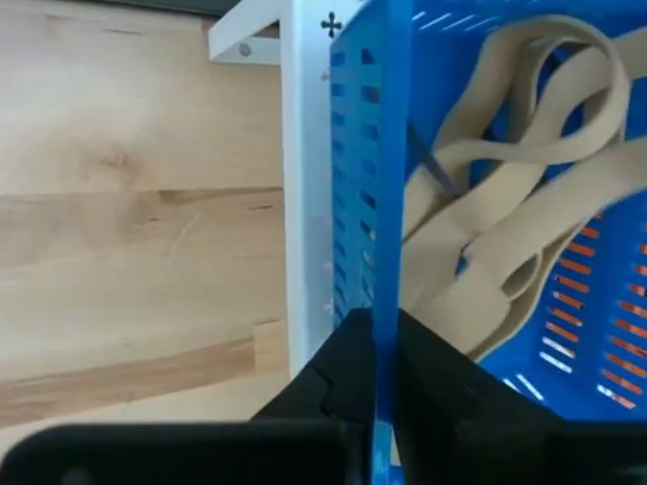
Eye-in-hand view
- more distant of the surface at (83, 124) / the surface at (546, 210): surface at (83, 124)
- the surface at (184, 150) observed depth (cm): 26.2
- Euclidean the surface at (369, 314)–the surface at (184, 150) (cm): 19.6
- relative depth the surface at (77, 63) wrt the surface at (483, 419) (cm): 17.4
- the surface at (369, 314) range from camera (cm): 10.1
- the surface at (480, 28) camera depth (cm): 14.6
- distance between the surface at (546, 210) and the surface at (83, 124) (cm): 22.3
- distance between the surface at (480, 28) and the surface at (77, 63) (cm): 19.4
